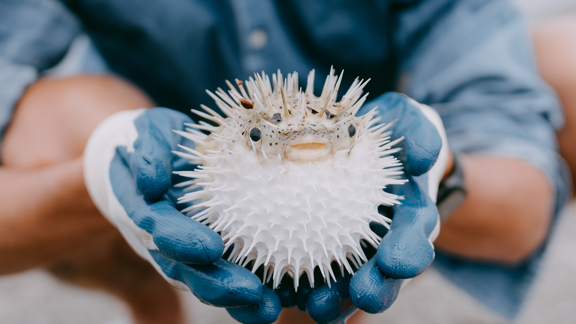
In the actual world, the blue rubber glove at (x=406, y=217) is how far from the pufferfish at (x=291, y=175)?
3.5 in
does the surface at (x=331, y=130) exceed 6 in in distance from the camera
yes
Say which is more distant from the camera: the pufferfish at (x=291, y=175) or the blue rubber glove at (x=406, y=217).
the blue rubber glove
